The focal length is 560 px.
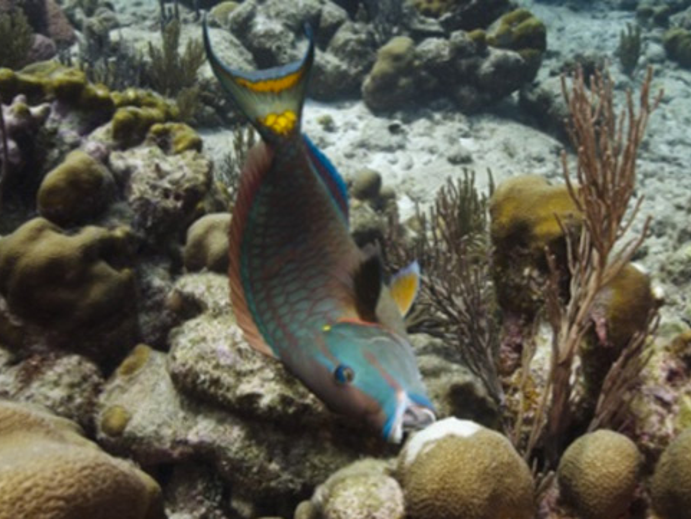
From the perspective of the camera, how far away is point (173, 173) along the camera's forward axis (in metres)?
4.09

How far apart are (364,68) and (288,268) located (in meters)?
10.1

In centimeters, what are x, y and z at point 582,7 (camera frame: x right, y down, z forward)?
(729, -773, 1699)

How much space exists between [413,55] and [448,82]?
3.00ft

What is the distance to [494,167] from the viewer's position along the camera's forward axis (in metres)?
8.77

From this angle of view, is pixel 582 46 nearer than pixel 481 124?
No

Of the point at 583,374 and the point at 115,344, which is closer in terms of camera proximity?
the point at 583,374

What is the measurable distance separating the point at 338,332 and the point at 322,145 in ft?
26.2

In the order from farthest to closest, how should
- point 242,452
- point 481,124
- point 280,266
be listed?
point 481,124
point 242,452
point 280,266

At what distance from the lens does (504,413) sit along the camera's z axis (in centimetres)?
323

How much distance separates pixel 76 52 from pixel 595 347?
400 inches

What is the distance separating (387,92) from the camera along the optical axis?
10175mm

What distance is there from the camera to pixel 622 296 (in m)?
3.11

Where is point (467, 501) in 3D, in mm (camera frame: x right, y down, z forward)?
(516, 1019, 2351)

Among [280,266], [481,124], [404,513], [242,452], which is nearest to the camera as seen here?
[280,266]

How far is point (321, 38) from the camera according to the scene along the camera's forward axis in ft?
36.7

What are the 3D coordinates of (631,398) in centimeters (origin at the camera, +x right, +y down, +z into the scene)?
(148, 72, 285)

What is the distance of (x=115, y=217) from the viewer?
394 centimetres

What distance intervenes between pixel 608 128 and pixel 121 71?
7.40 m

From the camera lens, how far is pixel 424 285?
4.14m

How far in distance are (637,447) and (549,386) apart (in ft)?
1.67

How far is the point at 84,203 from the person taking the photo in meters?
3.80

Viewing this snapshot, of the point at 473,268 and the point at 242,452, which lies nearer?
the point at 242,452
